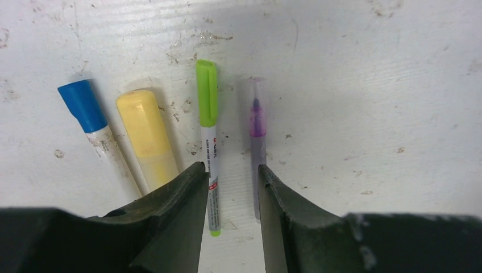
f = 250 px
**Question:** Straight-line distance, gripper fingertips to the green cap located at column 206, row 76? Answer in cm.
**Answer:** About 5.7 centimetres

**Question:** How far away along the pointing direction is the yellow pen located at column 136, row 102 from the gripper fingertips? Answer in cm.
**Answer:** About 2.8 centimetres

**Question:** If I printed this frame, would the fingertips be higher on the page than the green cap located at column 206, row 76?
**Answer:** No

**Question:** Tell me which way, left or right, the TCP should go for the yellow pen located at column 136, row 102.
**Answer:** Left

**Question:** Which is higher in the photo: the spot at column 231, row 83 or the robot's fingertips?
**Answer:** The spot at column 231, row 83

